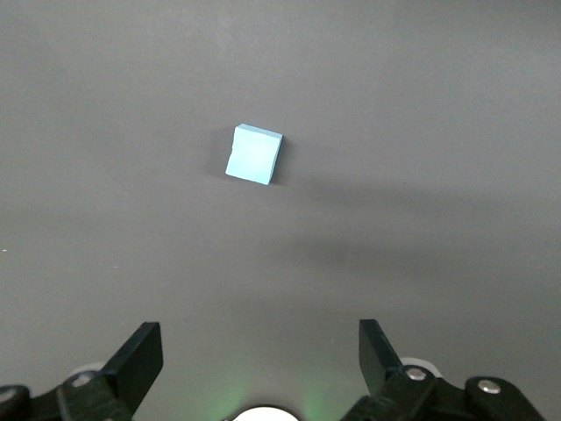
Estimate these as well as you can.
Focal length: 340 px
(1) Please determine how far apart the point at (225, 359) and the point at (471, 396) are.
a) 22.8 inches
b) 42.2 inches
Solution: a)
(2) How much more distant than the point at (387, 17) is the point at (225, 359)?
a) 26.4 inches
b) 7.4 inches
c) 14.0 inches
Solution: b)
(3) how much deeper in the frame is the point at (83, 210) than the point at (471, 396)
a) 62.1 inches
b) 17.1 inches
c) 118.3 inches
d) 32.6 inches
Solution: b)
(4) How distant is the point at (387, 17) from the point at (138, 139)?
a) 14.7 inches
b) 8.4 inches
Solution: a)
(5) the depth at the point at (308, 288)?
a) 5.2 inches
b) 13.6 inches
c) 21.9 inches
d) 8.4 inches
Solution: c)
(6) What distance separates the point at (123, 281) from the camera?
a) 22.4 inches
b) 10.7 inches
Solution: a)
